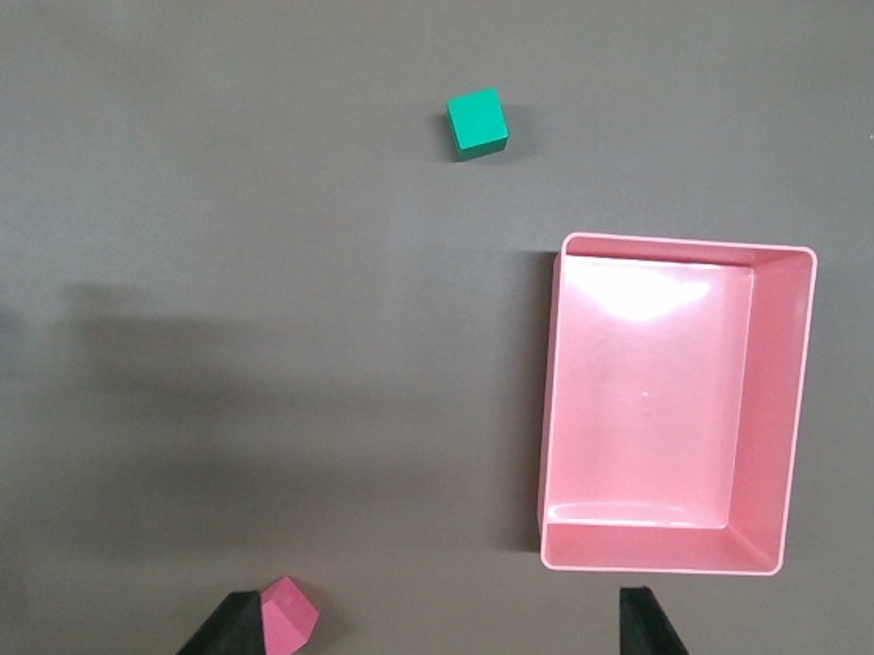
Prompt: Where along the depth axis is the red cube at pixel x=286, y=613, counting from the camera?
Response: The camera is 61.6 cm from the red cube at pixel x=286, y=613.

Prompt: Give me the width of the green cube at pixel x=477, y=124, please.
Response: It measures about 5.2 cm.

